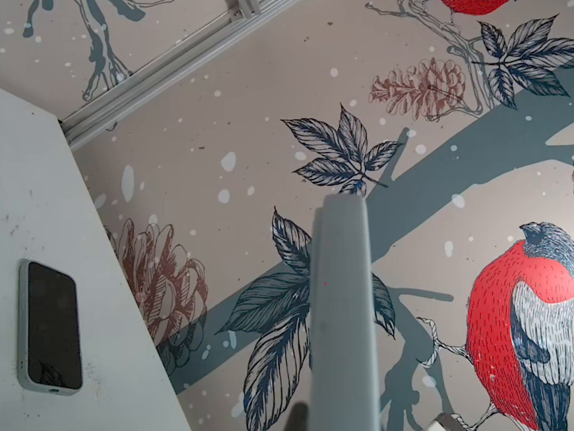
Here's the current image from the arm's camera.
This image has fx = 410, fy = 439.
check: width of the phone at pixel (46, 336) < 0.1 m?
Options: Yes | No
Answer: Yes
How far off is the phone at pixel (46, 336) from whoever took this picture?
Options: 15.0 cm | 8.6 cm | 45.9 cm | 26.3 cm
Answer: 45.9 cm
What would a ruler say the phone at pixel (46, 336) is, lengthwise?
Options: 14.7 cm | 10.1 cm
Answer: 14.7 cm
